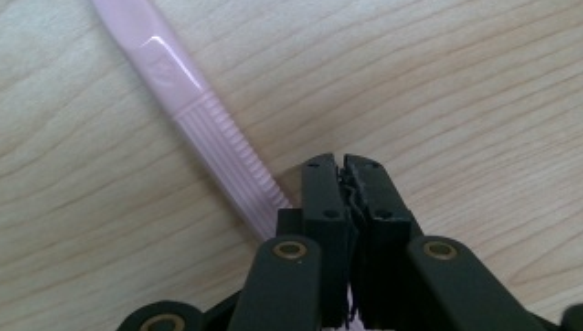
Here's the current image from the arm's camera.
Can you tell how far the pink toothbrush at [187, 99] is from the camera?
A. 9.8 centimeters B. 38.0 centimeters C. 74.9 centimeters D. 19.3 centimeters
A

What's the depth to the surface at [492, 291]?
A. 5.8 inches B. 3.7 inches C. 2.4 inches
C

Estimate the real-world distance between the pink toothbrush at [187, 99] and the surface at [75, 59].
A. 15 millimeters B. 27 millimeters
B

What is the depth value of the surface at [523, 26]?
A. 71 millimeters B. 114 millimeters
B

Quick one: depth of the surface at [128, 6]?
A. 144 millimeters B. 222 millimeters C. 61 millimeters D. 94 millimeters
D

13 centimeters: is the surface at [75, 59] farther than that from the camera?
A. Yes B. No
B

